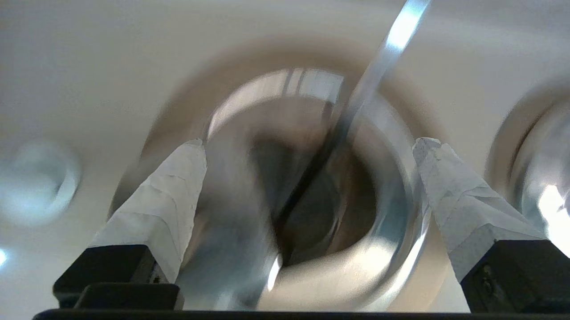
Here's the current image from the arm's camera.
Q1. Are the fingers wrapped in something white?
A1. Yes, both fingers have a white wrapping.

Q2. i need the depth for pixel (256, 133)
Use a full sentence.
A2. Pixel (256, 133) appears at a camera distance of 28.0 cm.

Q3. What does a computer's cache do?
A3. It keeps frequently used data close at hand so it can be accessed faster.

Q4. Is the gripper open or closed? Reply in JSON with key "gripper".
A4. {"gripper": "open"}

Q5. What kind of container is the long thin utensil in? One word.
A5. Bowl

